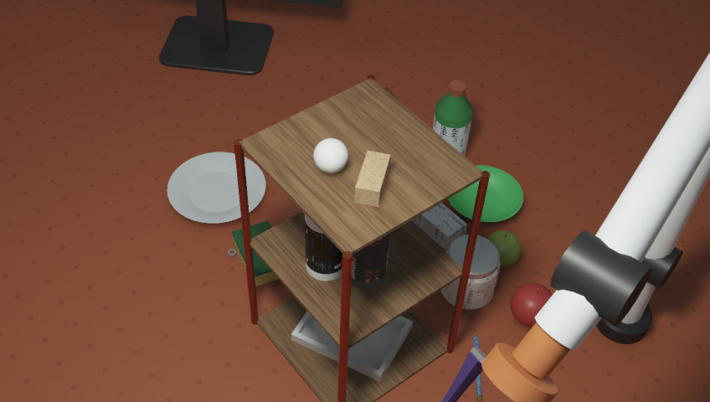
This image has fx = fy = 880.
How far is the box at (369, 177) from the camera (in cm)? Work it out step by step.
Real span ≈ 3.2 cm
Edge pixels: (359, 174), (385, 182)
Apparent span = √((385 − 359)² + (182 − 174)²) = 27 px
Distance from the camera = focal length × real span / apparent span = 880 × 3.2 / 27 = 104.3 cm
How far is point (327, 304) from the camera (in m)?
1.20
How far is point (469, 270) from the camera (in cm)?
123.3
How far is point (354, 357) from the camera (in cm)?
136.9
